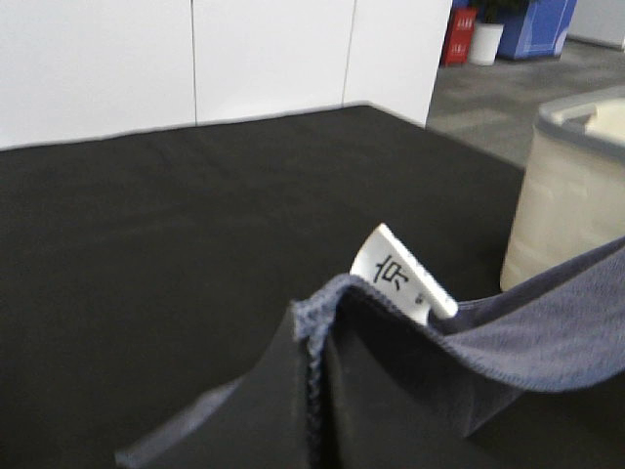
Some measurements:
Of the spot at pixel (310, 364) and the spot at pixel (312, 191), the lower depth value goes to the spot at pixel (310, 364).
Checking the spot at pixel (322, 199) against the spot at pixel (500, 58), the one with less depth is the spot at pixel (322, 199).
Looking through the camera, the spot at pixel (14, 330) is about 17 inches away.
